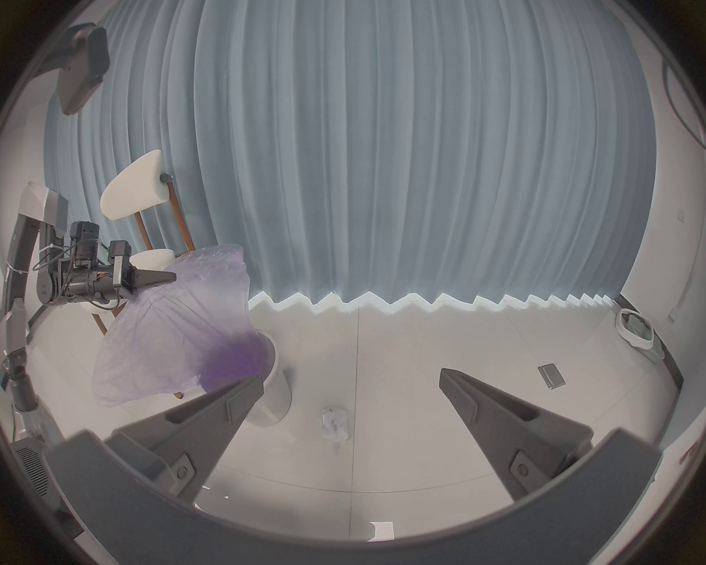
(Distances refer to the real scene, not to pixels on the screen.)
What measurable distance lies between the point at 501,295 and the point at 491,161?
63.0cm

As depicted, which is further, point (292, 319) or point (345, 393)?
point (292, 319)

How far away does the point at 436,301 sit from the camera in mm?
883

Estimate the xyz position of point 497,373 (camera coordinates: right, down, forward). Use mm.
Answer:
(516, 325, 550)

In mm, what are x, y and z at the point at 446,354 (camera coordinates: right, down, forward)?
(342, 263, 644)

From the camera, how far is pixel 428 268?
2.710ft

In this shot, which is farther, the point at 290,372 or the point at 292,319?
the point at 292,319

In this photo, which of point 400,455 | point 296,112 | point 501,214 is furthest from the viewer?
point 501,214

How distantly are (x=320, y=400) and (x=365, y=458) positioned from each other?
0.212 meters

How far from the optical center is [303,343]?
72.5 cm

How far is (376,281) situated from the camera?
0.905 m

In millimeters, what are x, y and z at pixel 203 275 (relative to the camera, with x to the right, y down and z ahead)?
(-270, -13, 294)

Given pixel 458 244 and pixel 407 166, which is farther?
pixel 458 244

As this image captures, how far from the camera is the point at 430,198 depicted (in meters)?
0.668

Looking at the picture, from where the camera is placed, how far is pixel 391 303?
0.885m

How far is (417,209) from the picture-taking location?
67.4 centimetres

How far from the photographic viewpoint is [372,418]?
19.01 inches

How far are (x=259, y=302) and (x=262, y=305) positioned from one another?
0.119 feet

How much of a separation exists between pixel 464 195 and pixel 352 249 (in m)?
0.480

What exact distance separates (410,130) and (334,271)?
0.634 metres

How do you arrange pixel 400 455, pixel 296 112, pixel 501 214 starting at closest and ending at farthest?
1. pixel 400 455
2. pixel 296 112
3. pixel 501 214

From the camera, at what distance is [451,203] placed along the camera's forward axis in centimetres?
63.8

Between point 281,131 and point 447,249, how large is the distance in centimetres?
78.3
